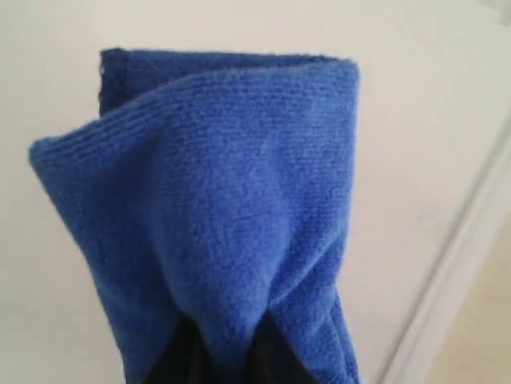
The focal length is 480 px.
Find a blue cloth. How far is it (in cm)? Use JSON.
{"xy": [201, 197], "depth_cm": 9.7}
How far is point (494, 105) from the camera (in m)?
0.194
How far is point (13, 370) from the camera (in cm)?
20.0
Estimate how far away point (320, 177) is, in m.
0.107
